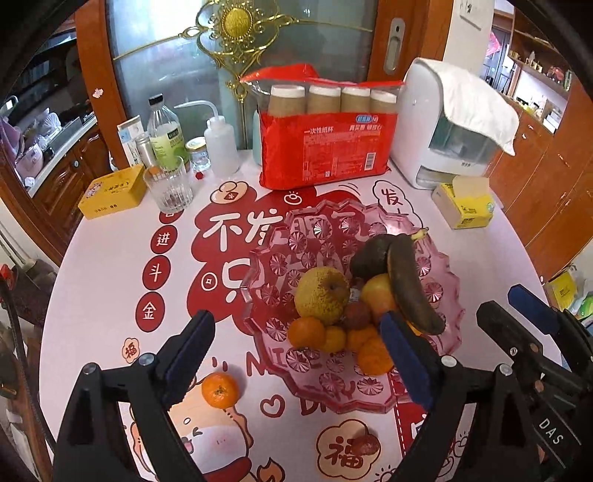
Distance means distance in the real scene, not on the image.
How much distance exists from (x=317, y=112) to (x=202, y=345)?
0.367 meters

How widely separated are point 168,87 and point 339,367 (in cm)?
63.2

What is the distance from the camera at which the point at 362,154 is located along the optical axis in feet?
1.334

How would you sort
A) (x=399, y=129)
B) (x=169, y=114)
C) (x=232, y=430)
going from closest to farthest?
(x=232, y=430) < (x=169, y=114) < (x=399, y=129)

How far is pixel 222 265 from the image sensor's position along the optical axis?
1.081 feet

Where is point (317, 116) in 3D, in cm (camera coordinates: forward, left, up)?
(31.7, -3.5, 21.4)

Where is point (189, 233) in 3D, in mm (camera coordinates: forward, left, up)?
(362, 181, 30)

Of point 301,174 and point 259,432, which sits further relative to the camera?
point 301,174

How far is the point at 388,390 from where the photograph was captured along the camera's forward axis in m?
0.187

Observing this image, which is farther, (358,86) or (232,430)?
(358,86)

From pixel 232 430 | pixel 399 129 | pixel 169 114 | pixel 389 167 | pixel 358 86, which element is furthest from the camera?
pixel 389 167

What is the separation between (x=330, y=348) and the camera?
0.773 ft

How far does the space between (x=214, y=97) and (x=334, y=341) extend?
551mm

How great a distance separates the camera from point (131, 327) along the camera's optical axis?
26.1cm

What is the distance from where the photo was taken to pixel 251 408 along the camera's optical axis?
0.220m

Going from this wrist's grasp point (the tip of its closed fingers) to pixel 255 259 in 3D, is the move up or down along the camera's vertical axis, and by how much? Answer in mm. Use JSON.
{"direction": "up", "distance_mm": 26}

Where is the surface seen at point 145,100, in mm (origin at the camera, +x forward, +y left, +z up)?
(370, 360, 365)

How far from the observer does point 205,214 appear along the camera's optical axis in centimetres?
38.8

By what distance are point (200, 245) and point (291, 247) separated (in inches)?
6.22

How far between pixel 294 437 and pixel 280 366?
111 mm

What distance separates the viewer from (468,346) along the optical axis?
25.9 centimetres

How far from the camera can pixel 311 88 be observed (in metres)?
0.302

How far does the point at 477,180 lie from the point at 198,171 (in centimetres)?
62.1

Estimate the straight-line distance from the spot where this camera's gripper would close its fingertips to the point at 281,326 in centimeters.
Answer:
12.6

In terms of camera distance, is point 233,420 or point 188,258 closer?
point 233,420

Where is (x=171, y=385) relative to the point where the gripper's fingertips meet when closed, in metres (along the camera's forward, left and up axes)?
(-0.068, 0.044, -0.013)

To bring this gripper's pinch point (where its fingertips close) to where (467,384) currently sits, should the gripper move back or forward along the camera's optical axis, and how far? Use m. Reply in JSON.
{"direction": "back", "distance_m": 0.079}
